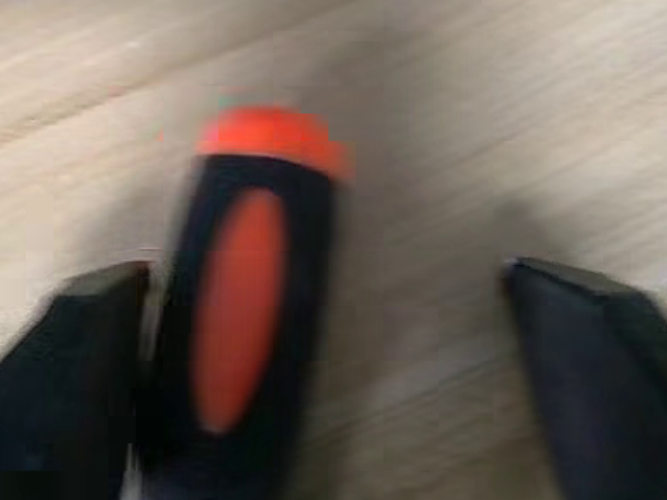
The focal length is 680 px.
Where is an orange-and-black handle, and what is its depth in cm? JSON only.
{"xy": [222, 402], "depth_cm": 9.0}
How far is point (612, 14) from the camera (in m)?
0.124
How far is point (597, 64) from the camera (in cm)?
12.1
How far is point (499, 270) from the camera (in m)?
0.113
